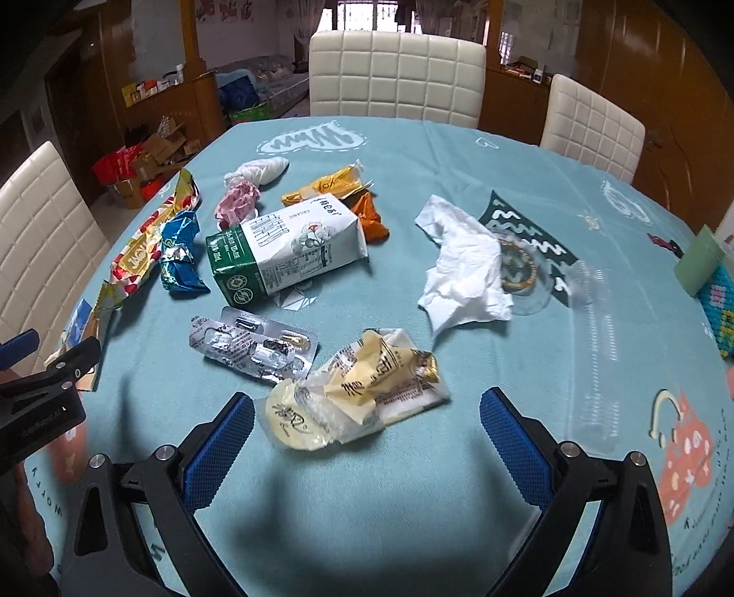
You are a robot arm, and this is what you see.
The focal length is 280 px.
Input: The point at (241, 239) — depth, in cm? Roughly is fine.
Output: 17
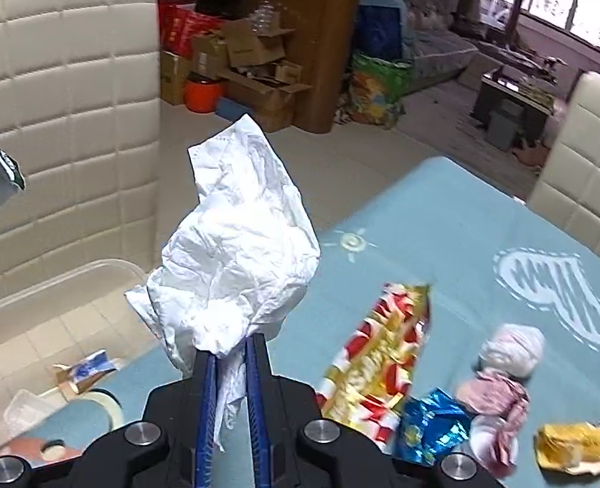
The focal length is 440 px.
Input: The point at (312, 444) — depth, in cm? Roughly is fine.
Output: 8
